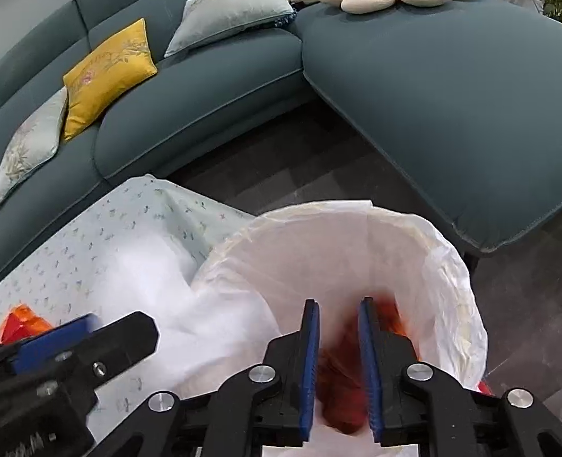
Input: distance pixel x=142, y=378 and pixel x=211, y=48
Measure in inches. Number only.
Output: 38.0
Input: What's the distance from my viewpoint to pixel x=362, y=154, in inches? Number only.
Output: 40.3
Input: Give the pixel coordinates of a white liner. Answer 'can't see it' if you can't see it.
Output: x=447, y=265
